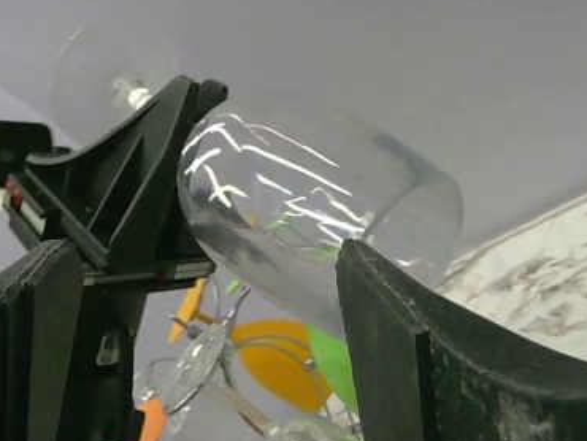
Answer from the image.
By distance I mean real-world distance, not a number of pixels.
- point-to-point distance the spot at (x=414, y=195)–the spot at (x=18, y=373): 12.3 cm
- the spot at (x=49, y=170) or the spot at (x=32, y=398) in front: The spot at (x=32, y=398)
- sensor-to-spot at (x=32, y=8) distance: 87.6 cm
- camera-to-spot at (x=18, y=373) distance: 10.4 cm
